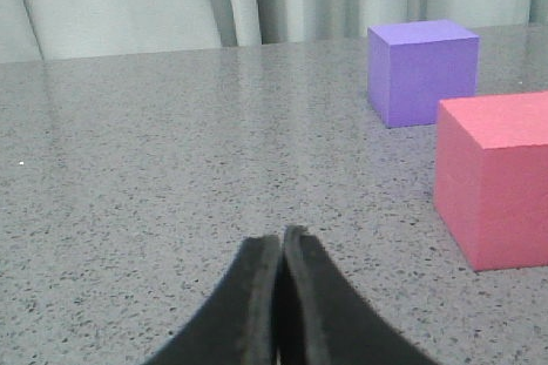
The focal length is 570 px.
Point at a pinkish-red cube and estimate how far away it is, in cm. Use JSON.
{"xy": [527, 180], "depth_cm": 23.4}
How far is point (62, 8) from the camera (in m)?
0.62
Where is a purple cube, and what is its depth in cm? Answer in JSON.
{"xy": [421, 72], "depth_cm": 38.7}
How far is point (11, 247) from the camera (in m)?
0.29
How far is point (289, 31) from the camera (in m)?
0.66
